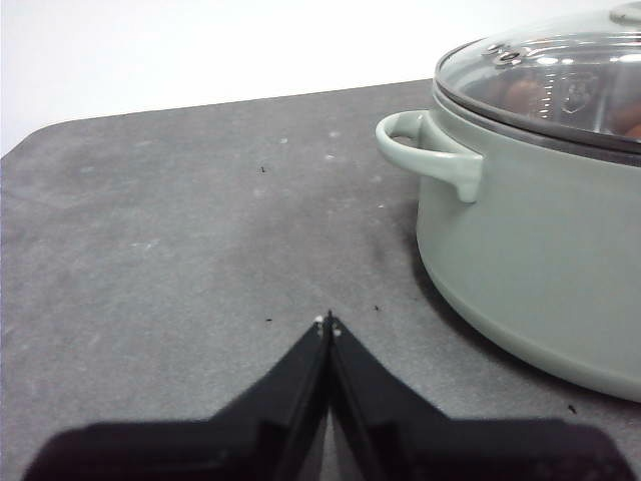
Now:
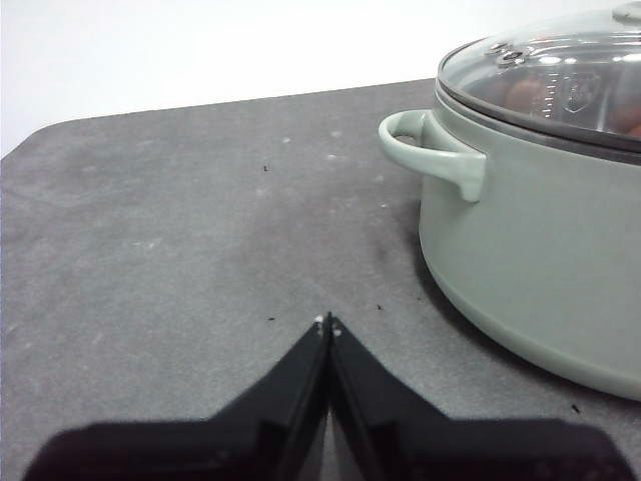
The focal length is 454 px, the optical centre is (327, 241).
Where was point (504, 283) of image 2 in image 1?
[501, 283]
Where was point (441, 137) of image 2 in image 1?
[438, 138]
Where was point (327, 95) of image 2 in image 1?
[325, 96]
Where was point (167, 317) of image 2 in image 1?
[165, 318]
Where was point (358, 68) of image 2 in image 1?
[356, 69]
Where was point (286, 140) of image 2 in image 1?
[284, 141]
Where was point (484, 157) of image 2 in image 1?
[481, 158]
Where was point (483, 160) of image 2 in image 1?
[480, 161]
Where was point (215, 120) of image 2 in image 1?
[213, 121]
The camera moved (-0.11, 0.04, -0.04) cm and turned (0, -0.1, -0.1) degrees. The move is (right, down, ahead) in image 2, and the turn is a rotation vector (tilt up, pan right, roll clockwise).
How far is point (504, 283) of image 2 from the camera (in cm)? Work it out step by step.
Same point in image 1: (501, 283)
Lens distortion: small
Without the rotation = (501, 283) rotated by (0, 0.1, 0.1) degrees = (502, 283)
Shift in x = 502 - 504 = -2 px, too small to triangulate
Depth by eye ~ 22.8 cm
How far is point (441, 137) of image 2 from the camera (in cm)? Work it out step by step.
Same point in image 1: (438, 138)
Lens distortion: small
Without the rotation = (438, 138) rotated by (0, 0.1, 0.1) degrees = (439, 138)
Shift in x = 439 - 441 = -2 px, too small to triangulate
Depth by eye ~ 23.6 cm
